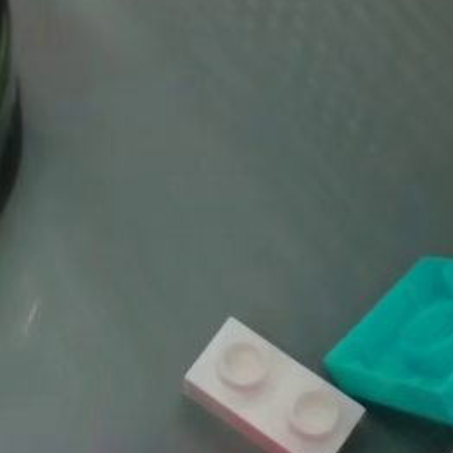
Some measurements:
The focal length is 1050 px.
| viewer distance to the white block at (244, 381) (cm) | 20 |
